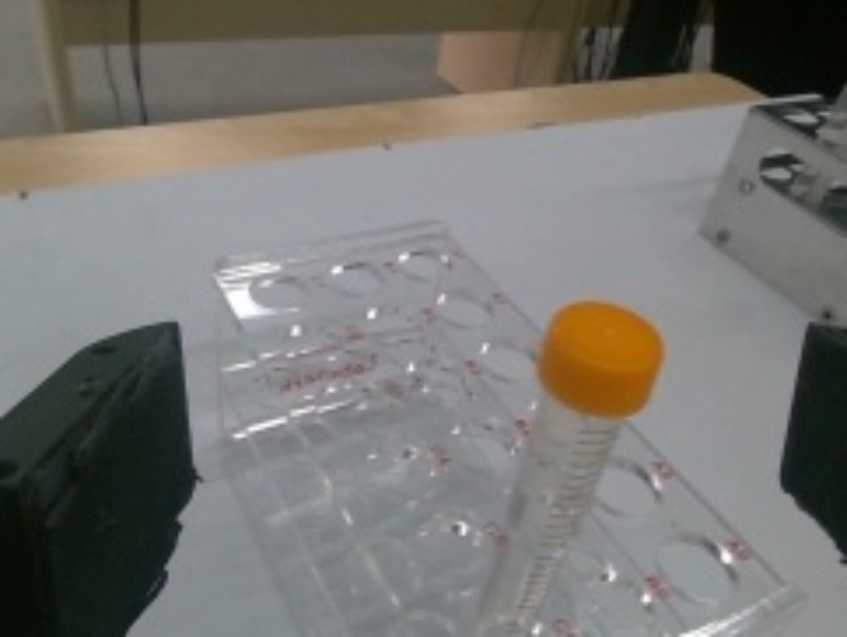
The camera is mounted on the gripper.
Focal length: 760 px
Question: Do you think the orange cap at (603,344) is too wide for the gripper fingers if they open to 40 millimeters?
Answer: no

Question: In which direction, left or right, would the orange cap at (603,344) need to slide to be horizontally centred in this wrist-camera image?
Answer: left

